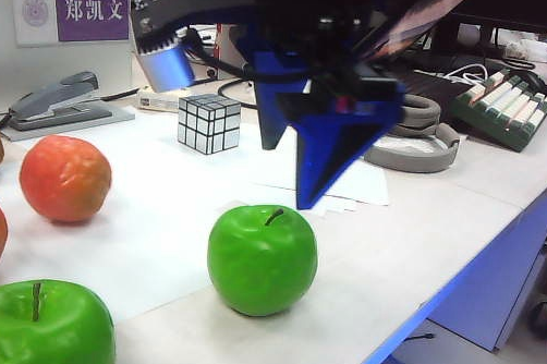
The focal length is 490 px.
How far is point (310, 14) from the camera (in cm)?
25.0
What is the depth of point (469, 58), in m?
1.309
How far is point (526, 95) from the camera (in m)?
0.908
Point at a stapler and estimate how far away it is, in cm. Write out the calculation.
Location: (64, 101)
Edges: (9, 111), (93, 94)
Size in pixels = sqrt((93 - 9)^2 + (111 - 94)^2) = 86 px
True size ≈ 11.1 cm
Distance = focal length * true size / size in pixels = 490 * 11.1 / 86 = 63.2 cm
